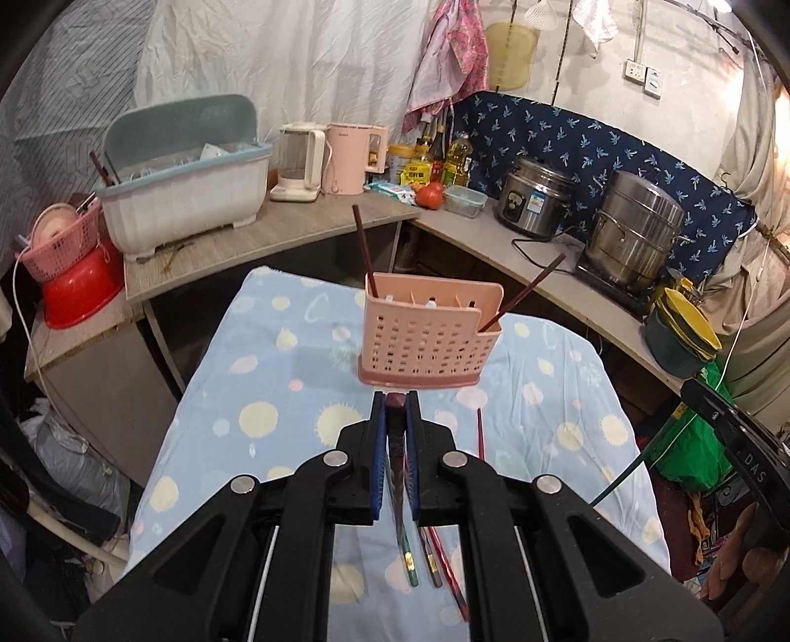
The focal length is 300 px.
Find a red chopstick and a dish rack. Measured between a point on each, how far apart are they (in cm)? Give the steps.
Red chopstick: at (552, 266), depth ≈ 36.5 cm
Dish rack: at (420, 337), depth ≈ 37.8 cm
Offset in the image plane ≈ 20.2 cm
Depth offset = 37.8 - 36.5 = 1.3 cm
Straight-line distance = sqrt(offset in the image plane^2 + depth offset^2) = sqrt(20.2^2 + 1.3^2) = 20.2 cm
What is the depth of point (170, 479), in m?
0.246
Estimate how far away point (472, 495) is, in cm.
6.3
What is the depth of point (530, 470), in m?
0.344
